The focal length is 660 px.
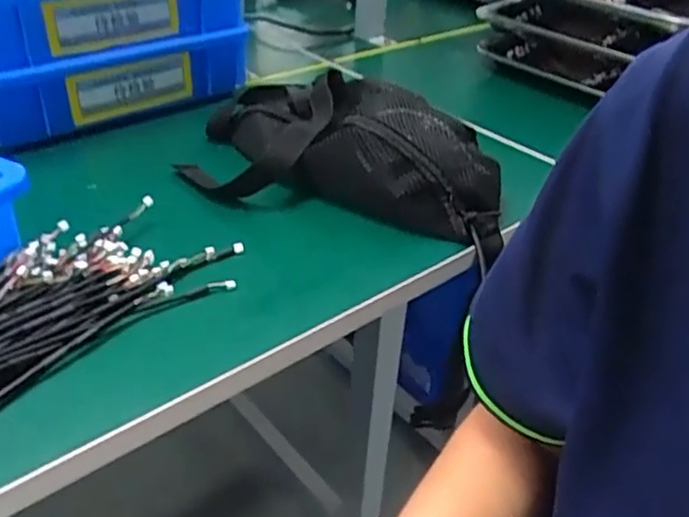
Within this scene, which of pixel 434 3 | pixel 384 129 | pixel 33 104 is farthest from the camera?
pixel 434 3

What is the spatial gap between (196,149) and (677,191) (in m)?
0.554

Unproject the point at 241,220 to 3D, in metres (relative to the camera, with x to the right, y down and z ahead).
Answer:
(-0.082, -0.031, 0.526)

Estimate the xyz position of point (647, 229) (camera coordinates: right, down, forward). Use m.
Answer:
(0.116, -0.011, 0.250)

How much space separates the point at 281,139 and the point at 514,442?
30.9 cm

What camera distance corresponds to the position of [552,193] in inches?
12.55

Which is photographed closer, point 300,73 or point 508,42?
point 300,73

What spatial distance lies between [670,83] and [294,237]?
0.302m

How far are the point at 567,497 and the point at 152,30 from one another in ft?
1.875

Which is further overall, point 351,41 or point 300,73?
point 351,41

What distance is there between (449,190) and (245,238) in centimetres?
16.1

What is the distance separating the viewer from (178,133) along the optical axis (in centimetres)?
69.2

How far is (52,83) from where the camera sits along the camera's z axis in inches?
24.39

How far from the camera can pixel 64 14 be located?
0.609 meters

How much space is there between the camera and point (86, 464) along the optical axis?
346 millimetres

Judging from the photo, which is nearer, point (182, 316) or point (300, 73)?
point (182, 316)

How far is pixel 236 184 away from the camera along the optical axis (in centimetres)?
53.3

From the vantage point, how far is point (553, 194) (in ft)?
1.044

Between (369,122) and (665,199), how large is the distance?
304 mm

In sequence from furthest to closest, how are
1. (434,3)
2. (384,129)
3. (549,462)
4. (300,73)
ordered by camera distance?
1. (434,3)
2. (300,73)
3. (384,129)
4. (549,462)

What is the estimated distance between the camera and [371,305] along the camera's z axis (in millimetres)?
449

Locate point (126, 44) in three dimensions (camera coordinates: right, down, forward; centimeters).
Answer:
(-20.9, -20.4, 62.7)

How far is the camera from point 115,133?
65.6cm
